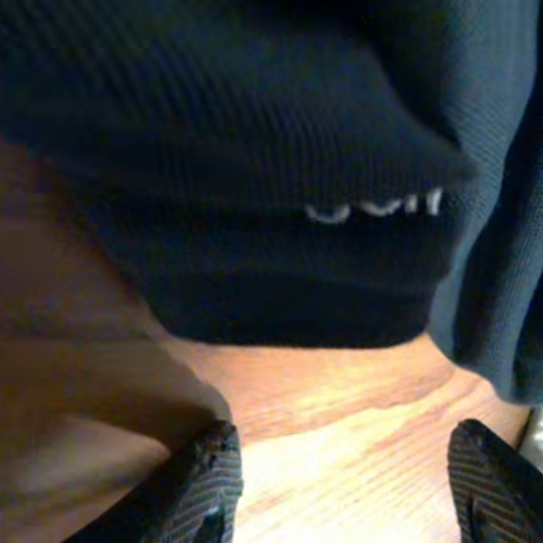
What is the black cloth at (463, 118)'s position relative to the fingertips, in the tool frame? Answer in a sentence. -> Head 1.7cm to the right, 6.2cm up and 0.3cm back.
